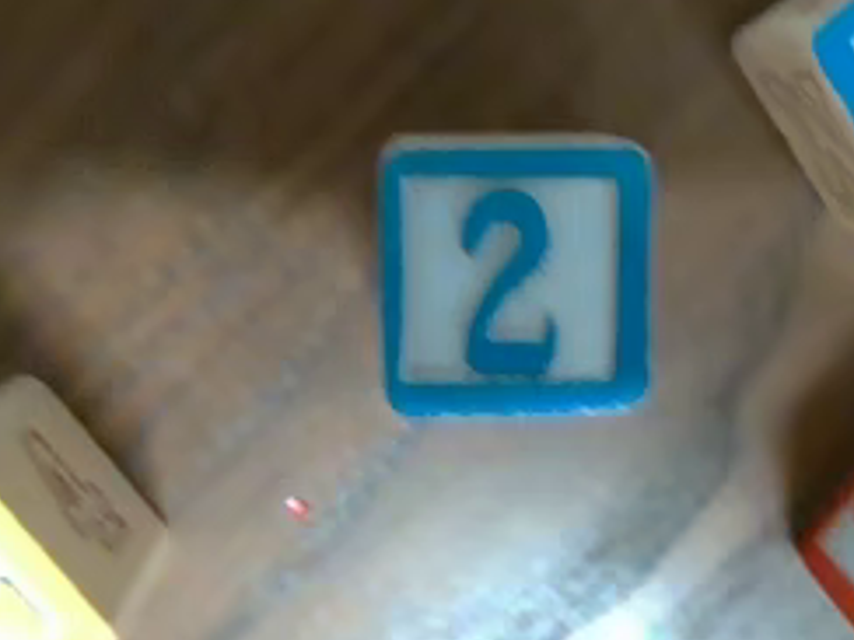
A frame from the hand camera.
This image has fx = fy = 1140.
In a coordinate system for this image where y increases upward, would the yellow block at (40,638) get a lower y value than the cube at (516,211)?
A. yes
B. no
A

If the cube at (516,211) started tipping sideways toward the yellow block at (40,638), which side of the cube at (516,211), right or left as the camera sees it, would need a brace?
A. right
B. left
B

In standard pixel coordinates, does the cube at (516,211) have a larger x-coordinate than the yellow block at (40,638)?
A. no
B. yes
B

